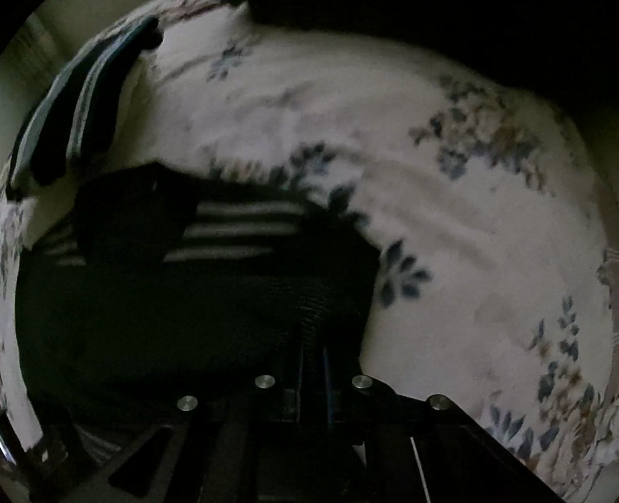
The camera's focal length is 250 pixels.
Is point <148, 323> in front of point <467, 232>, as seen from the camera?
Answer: yes
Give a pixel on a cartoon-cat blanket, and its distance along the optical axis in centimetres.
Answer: I don't see any cartoon-cat blanket in this image.
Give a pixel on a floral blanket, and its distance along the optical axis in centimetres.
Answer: <478, 235>, 21.3 centimetres
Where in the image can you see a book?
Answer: I can't answer that: there isn't a book in the photo.
